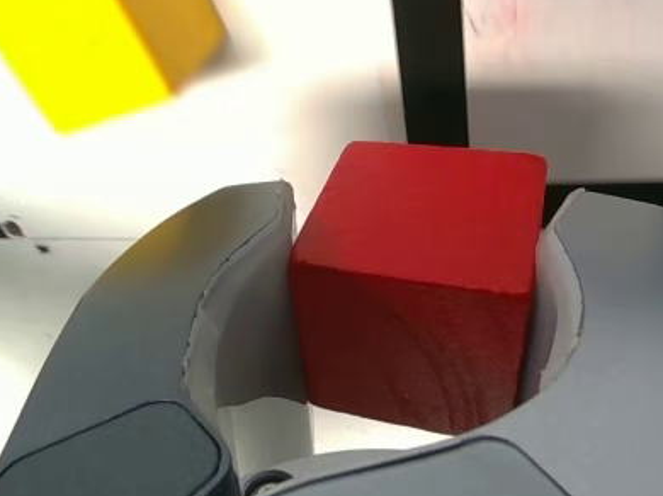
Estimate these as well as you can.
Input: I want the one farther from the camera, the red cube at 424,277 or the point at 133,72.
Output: the point at 133,72
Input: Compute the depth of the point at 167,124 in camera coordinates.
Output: The point at 167,124 sits about 21.5 cm away.
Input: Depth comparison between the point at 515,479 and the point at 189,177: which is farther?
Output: The point at 189,177 is the more distant one.
